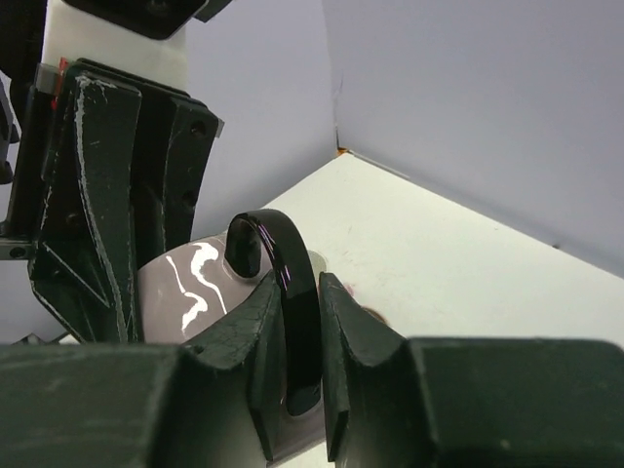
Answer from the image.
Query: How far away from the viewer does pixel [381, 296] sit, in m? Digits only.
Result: 0.621
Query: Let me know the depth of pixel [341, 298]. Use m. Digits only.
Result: 0.112
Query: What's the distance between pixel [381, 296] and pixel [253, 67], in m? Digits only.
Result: 0.479
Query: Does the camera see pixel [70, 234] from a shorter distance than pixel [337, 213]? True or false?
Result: true
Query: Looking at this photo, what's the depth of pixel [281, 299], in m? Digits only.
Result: 0.119
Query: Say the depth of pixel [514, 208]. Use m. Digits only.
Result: 0.695
